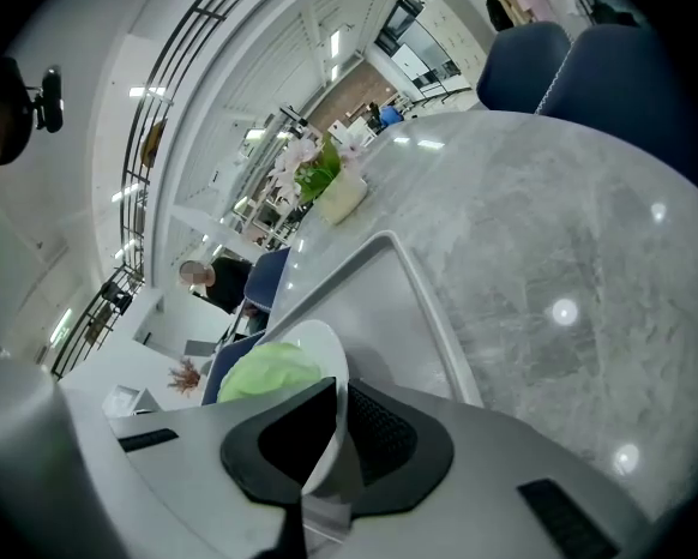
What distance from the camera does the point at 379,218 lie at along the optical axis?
1.003 ft

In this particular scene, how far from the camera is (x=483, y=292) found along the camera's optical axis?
4.95 inches

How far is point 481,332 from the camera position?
0.367ft

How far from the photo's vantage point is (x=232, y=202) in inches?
98.75

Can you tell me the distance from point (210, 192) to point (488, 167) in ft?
16.990

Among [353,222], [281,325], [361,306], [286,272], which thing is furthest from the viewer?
[286,272]

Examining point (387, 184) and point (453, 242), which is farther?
point (387, 184)

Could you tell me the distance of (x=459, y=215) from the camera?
7.09 inches

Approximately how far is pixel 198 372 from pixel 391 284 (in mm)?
1238

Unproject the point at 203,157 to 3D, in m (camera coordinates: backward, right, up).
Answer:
(-2.364, -2.547, 2.241)

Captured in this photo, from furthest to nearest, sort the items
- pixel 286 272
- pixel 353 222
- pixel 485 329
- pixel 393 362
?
1. pixel 286 272
2. pixel 353 222
3. pixel 393 362
4. pixel 485 329

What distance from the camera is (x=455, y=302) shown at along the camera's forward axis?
0.139 metres

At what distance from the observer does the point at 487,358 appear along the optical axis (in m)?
0.100

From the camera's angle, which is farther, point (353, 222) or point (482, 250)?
point (353, 222)

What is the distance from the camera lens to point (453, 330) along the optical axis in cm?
12.4

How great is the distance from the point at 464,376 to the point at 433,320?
1.82 inches

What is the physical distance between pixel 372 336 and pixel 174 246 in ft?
16.826

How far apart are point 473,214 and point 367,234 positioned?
0.563 ft

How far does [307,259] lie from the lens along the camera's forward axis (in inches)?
19.14

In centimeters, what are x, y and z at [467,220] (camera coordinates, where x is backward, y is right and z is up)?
(-17.0, 12.4, 6.4)

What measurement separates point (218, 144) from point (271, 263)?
12.091 feet

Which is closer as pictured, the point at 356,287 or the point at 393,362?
the point at 393,362

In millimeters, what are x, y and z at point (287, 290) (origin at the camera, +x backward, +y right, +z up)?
(-489, -174, -31)
